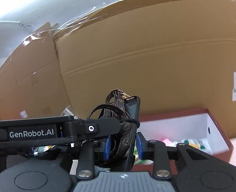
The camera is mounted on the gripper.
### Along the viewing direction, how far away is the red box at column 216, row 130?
About 247 millimetres

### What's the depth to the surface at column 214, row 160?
About 55 millimetres

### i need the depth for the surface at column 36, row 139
About 67 millimetres

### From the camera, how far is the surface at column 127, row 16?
About 335 millimetres

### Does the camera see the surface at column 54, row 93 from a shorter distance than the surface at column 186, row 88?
No

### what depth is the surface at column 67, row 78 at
About 461 millimetres

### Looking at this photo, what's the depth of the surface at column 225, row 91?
About 300 millimetres

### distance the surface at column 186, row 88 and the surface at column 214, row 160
About 323 millimetres

